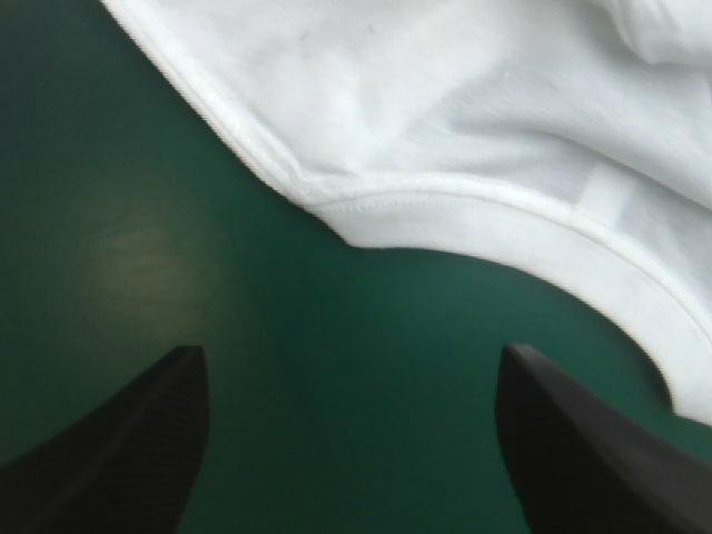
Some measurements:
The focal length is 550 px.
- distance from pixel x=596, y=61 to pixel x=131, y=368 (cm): 18
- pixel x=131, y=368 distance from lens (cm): 19
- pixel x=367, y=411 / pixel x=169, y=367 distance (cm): 11
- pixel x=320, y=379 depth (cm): 19
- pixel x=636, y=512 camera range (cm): 7
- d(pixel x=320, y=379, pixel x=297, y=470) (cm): 4
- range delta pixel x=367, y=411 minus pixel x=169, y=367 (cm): 9
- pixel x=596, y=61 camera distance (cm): 16
